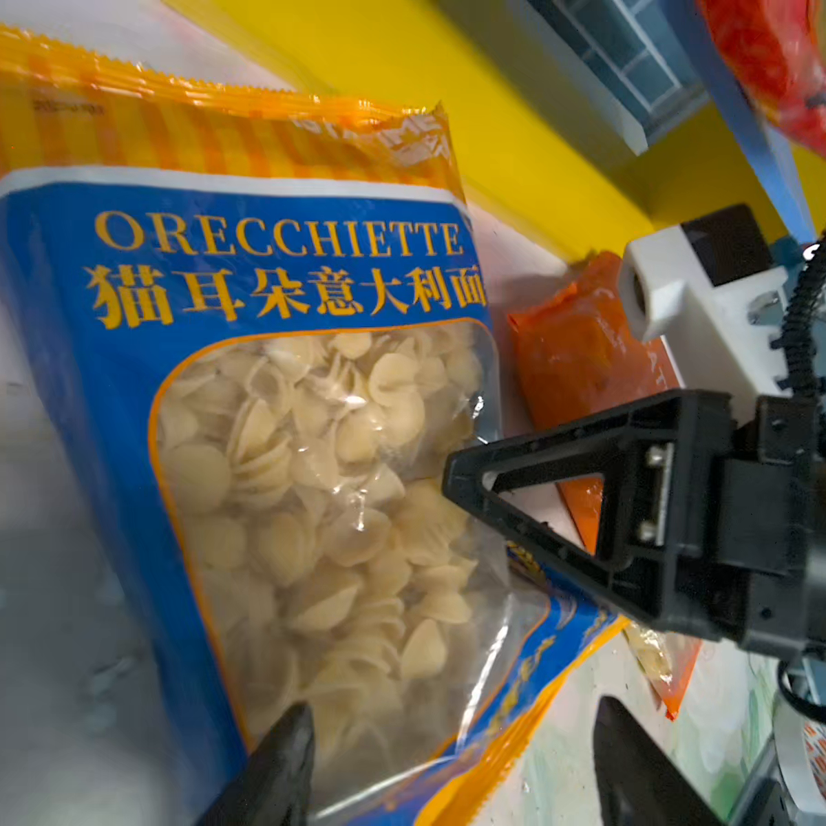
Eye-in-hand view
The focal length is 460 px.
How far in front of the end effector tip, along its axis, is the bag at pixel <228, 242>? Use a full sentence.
Along where the gripper points, the separation between its tips and the bag at pixel <228, 242> is 9.3 cm.

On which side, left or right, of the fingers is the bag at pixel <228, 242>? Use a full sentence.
Relative to my fingers, the bag at pixel <228, 242> is on my left.

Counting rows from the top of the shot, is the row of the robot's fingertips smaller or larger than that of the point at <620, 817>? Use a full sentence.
The row number is smaller for the robot's fingertips.

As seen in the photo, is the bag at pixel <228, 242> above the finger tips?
Yes.

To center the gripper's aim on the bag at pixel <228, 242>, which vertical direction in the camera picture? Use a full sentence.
For pointing at the bag at pixel <228, 242>, the required shift in the wrist image is up.

